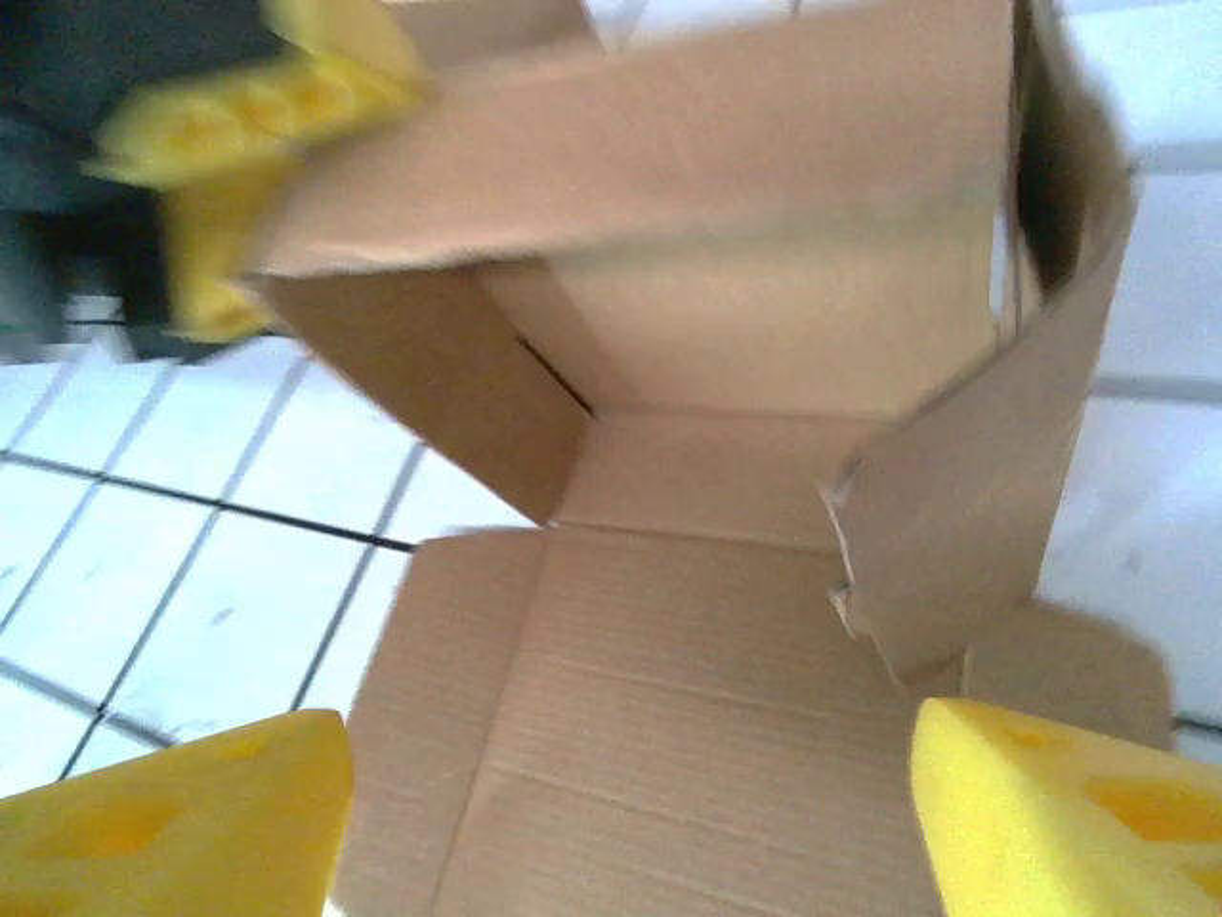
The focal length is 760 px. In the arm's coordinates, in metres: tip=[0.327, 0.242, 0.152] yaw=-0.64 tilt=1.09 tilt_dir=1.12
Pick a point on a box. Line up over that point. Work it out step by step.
Box: pixel (669, 287)
Where the gripper would land: (802, 867)
Error right in the image ~ -0.003 m
Error up in the image ~ 0.136 m
Image right, in the arm's axes = (cos(yaw), sin(yaw)) = (cos(-0.64), sin(-0.64)) = (0.802, -0.597)
Image up, in the arm's axes = (-sin(yaw), cos(yaw)) = (0.597, 0.802)
Move = error right * image right + error up * image up = -0.003 * (0.802, -0.597) + 0.136 * (0.597, 0.802) = (0.079, 0.111) m
Goal = tip + move = (0.327, 0.242) + (0.079, 0.111) = (0.406, 0.353) m
Length of the move = sqrt(0.079**2 + 0.111**2) = 0.136 m
Lined up to begin with (within 0.02 m)? 0.136 >= 0.02, so no
